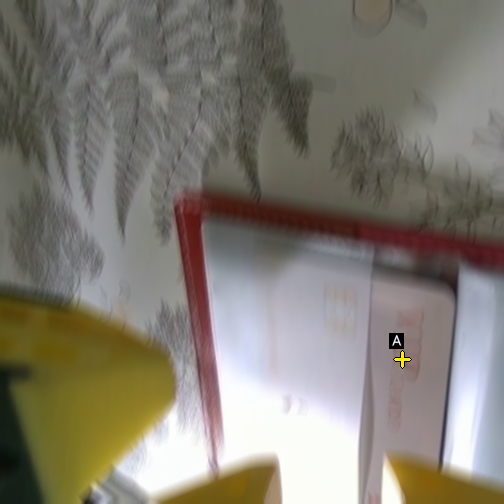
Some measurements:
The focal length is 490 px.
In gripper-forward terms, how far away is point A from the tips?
2.4 cm

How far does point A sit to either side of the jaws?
1.6 cm to the right

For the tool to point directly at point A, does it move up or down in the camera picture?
Up

